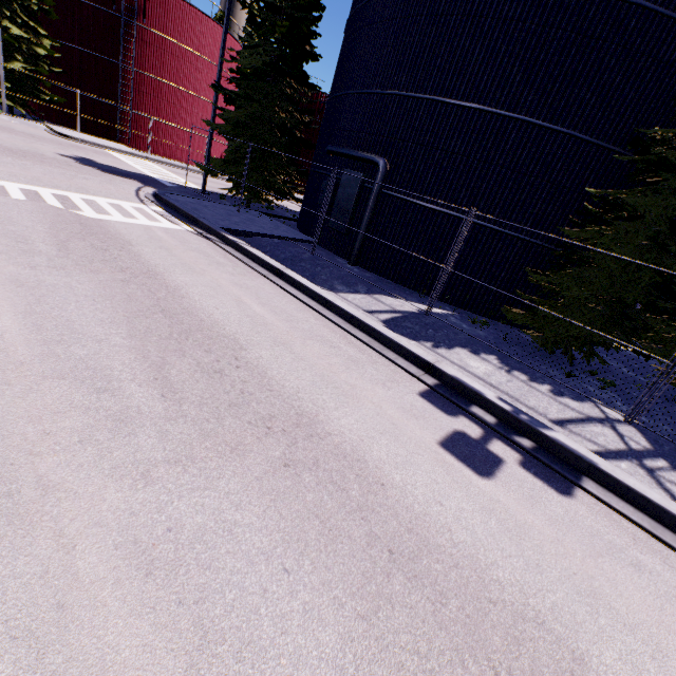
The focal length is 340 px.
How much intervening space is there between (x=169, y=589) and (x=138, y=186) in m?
17.7

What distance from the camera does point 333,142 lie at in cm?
1462

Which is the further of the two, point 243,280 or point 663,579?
point 243,280

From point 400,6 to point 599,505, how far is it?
15.3 metres

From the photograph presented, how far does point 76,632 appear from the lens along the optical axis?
198cm

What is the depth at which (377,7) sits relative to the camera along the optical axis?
40.6 feet

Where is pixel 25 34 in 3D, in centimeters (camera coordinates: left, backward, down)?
(2216, -2400, -2156)

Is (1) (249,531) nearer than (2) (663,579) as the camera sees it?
Yes

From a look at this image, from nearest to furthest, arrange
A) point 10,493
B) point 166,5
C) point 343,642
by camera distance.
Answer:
point 343,642 < point 10,493 < point 166,5

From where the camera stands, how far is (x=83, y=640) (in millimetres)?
1955

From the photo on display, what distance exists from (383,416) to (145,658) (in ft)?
11.6

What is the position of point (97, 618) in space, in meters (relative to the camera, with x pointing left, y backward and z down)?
(1.46, -2.06, 1.71)

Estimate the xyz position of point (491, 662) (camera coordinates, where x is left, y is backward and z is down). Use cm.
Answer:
(-113, -250, 240)

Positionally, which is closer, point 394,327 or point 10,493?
point 10,493

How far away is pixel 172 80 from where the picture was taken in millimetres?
29984

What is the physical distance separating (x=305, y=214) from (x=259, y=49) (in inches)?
314

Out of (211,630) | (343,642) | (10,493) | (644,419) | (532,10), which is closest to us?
(211,630)

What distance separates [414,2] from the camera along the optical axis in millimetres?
11141

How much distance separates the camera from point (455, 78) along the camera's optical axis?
421 inches

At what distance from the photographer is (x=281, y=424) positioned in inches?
162

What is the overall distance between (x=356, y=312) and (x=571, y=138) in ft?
28.9

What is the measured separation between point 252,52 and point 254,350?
17.7 meters

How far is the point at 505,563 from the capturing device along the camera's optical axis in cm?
331
